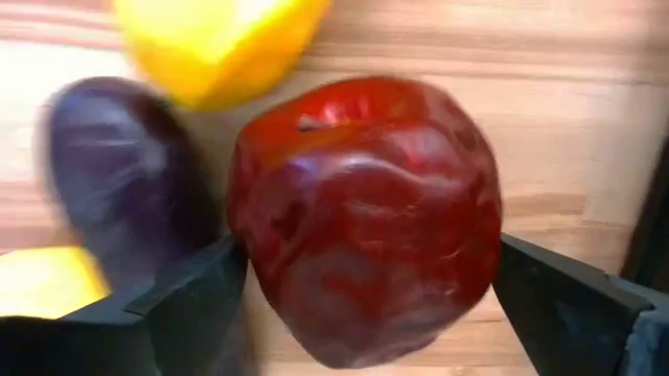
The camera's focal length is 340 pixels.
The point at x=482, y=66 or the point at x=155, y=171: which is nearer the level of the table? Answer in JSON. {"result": "point at x=482, y=66"}
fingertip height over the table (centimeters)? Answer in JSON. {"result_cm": 3.2}
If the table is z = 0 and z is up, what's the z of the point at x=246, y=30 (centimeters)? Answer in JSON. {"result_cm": 4.2}
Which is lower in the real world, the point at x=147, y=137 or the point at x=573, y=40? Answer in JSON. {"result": "point at x=573, y=40"}
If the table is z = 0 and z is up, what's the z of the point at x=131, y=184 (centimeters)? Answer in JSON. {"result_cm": 3.5}
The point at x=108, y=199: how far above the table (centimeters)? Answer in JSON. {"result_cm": 3.6}
